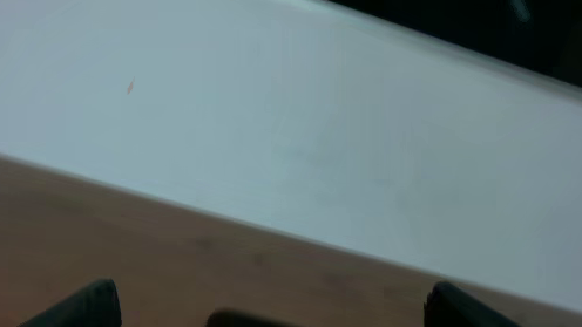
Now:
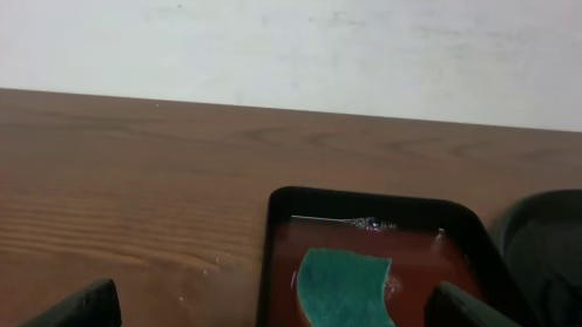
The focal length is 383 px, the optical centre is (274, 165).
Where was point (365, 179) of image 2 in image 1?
[302, 309]
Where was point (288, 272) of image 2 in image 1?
out of view
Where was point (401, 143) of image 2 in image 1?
[340, 276]
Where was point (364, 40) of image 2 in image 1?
[321, 176]
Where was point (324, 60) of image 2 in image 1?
[284, 186]
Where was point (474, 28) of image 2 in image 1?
[414, 186]
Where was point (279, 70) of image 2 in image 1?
[242, 186]
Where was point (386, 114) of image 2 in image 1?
[331, 244]
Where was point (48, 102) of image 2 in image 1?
[11, 169]
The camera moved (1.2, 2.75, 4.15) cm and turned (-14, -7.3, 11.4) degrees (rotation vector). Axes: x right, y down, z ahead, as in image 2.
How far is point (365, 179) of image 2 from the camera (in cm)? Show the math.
Match in image 1: (302, 309)
Lens distortion: small
With the camera's turn undone = (302, 309) rotated by (14, 7.3, -11.4) degrees = (367, 199)
Shift in y = 199 - 179 = 20 px
Pixels from centre = 199 - 165 = 34 px
Depth = (focal length · move down - pixels from centre · move ahead) / shift = (383 · 2.75 - 34 · 4.15) / 20 = (1053.25 - 141.1) / 20 = 912.15 / 20 = 45.6 cm
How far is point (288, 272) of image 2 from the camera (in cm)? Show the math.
Match in image 1: out of view, so can't triangulate
Estimated depth ≈ 31.1 cm
